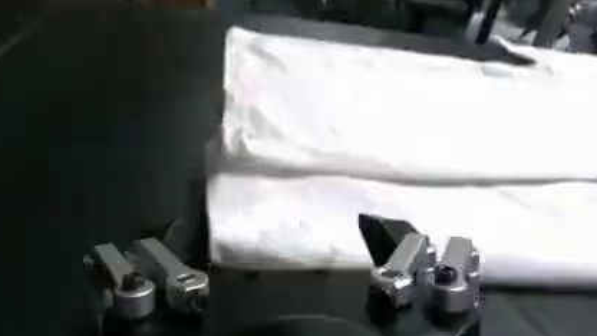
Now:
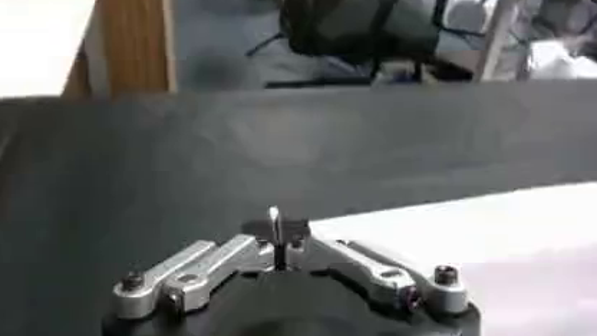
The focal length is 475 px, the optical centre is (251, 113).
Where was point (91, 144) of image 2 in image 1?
[122, 23]
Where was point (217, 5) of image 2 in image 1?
[263, 13]
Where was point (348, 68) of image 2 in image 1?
hidden
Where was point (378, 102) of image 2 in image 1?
[385, 39]
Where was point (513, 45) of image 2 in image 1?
hidden
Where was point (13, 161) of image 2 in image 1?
[55, 22]
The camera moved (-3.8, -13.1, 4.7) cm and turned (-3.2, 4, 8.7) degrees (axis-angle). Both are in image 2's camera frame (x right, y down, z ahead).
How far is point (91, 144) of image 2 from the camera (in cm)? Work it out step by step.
Same point in image 1: (122, 23)
Lens distortion: small
Corrected for the turn = (122, 23) rotated by (3.2, -4, -8.7) degrees = (69, 17)
Shift in y = 17 − 144 = -127 px
Pixels from centre = 17 − 113 = -96 px
Depth = (focal length × move down − pixels from centre × move ahead) / shift = (475 × (-13.1) − (-96) × 4.7) / (-127) = (-6222.5 − (-451.2)) / (-127) = -5771.3 / (-127) = 45.4 cm
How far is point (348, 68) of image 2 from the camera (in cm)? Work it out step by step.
Same point in image 1: hidden, so can't triangulate
Depth by eye ≈ 246.9 cm
